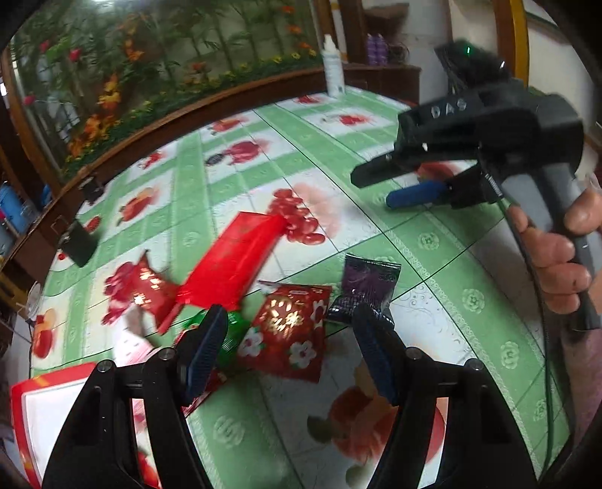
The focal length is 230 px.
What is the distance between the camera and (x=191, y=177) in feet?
1.102

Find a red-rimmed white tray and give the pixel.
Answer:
(23,406)

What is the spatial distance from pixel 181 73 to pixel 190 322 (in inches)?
49.36

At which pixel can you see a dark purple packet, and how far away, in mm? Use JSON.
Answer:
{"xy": [365, 286], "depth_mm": 154}

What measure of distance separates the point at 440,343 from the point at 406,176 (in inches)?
7.54

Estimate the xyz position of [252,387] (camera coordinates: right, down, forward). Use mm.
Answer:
(-25, 93, 132)

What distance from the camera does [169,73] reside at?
2.658ft

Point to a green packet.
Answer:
(230, 331)

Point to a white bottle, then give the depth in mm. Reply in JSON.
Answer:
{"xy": [333, 75], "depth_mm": 448}

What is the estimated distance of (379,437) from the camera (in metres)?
0.096

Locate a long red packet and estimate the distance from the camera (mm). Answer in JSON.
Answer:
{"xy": [233, 260], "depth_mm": 183}

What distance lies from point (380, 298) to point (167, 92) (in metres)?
1.301

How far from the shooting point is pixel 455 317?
132 millimetres

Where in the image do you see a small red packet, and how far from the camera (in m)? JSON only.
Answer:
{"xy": [147, 290], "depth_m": 0.164}

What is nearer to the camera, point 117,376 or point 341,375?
point 117,376

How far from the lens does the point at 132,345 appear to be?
0.470 ft

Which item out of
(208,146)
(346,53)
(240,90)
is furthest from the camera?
(346,53)

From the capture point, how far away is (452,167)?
241 millimetres

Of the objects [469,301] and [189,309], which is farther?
[189,309]

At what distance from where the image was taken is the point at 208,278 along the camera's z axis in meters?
0.175

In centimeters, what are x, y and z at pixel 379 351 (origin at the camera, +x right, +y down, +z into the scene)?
(3.4, 4.0, 7.7)

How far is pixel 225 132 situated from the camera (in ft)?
1.448

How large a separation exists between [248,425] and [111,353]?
0.515ft
